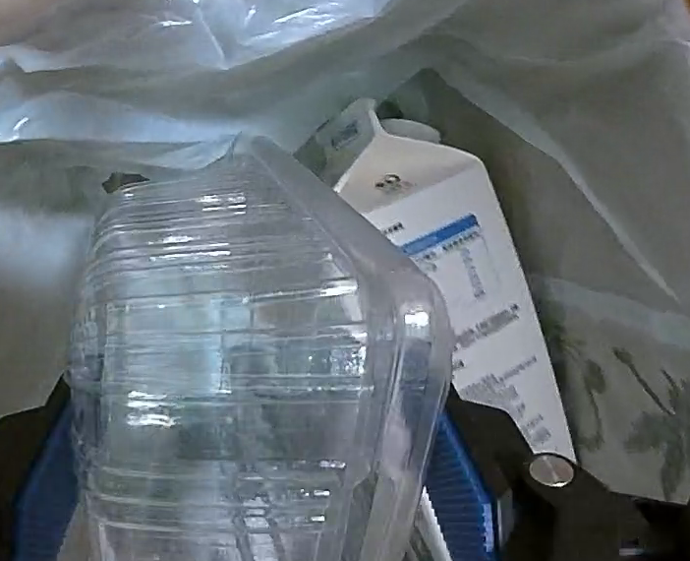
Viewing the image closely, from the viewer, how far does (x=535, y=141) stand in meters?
0.187

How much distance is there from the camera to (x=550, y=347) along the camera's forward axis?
0.230 meters

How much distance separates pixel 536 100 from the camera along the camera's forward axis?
17.4 cm

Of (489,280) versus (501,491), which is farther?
(489,280)

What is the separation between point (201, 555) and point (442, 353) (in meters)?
0.058

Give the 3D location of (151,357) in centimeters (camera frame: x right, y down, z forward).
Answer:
(-3.2, 1.3, 9.6)

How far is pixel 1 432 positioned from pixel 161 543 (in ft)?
0.120

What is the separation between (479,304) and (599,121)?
0.071 m

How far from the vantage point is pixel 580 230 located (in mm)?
189

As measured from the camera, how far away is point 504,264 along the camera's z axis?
0.200m

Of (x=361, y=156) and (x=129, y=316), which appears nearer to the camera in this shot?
(x=129, y=316)

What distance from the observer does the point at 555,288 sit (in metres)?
0.213

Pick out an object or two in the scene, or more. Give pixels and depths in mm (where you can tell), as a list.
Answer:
- clear ribbed plastic container (249, 396)
- pale plastic bag (308, 22)
- white carton (465, 278): 196 mm

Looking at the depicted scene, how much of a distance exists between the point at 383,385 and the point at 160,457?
40 millimetres

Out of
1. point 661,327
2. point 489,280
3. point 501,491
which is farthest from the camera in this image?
point 489,280

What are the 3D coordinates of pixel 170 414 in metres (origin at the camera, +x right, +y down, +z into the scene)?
(-0.028, 0.023, 0.096)

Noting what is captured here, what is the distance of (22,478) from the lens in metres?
0.078

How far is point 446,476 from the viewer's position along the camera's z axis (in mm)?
98
